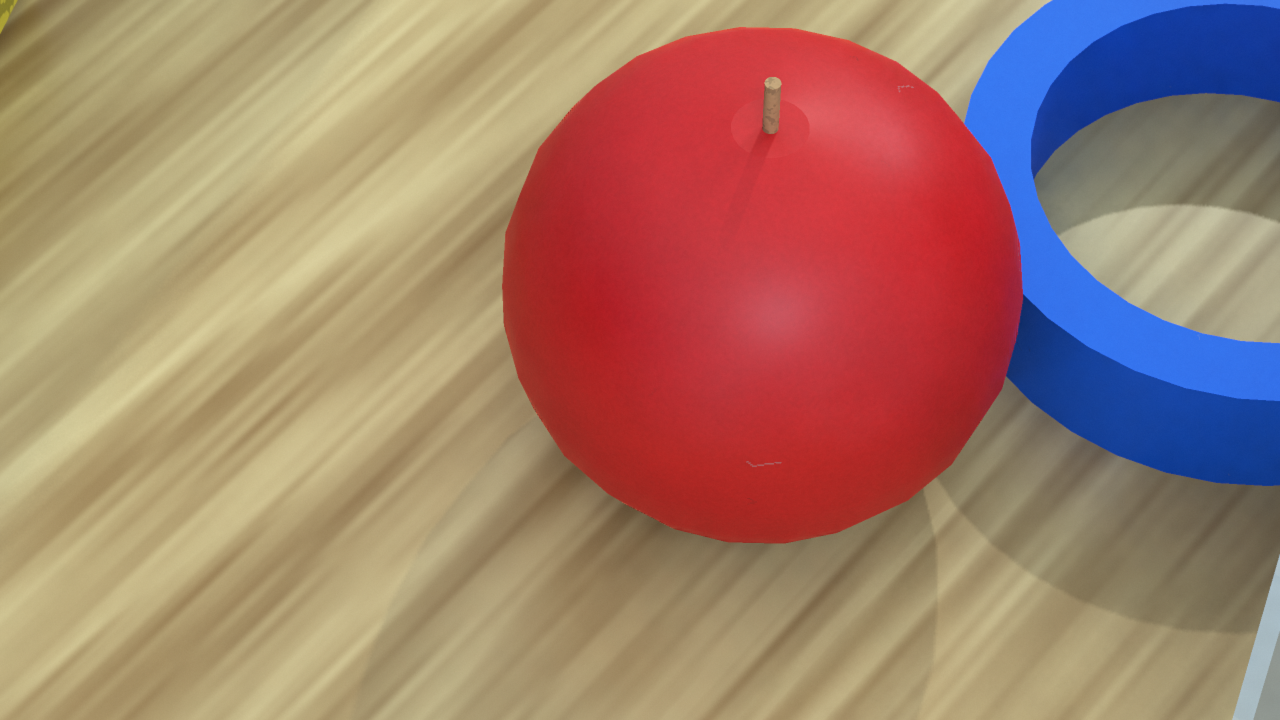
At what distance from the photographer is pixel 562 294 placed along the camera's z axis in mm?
511

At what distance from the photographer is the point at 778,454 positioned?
1.660 feet

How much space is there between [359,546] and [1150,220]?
0.155 meters

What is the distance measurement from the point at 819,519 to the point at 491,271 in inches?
3.75

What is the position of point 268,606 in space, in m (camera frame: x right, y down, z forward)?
(-0.061, 0.040, 0.546)

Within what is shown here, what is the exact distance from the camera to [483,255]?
59.1 cm

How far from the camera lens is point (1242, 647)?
21.36 inches

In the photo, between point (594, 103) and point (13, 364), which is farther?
point (13, 364)

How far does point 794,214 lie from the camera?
1.639 feet

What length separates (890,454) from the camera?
0.512 metres

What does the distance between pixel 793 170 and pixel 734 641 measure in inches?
3.33

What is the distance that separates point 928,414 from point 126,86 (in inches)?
7.16

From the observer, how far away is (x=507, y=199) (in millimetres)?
598

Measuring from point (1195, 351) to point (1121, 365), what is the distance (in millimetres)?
13

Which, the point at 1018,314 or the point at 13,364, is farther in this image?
the point at 13,364

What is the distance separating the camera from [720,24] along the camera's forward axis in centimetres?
62.4

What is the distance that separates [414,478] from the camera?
1.843ft

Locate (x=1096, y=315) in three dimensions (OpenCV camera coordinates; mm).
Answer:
(76, -7, 553)

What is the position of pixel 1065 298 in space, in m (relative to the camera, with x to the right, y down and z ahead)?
(0.071, -0.010, 0.555)

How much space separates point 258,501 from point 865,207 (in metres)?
0.122
